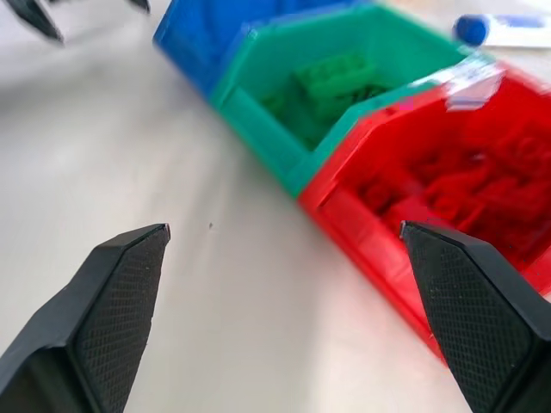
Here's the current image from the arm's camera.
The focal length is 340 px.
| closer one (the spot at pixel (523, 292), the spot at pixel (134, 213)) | The spot at pixel (523, 292) |
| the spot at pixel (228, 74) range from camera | 0.254 m |
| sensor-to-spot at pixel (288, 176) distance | 0.219 m |
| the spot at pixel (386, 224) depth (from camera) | 0.193 m |
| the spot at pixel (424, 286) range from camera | 0.090 m |
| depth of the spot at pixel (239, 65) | 0.249 m |
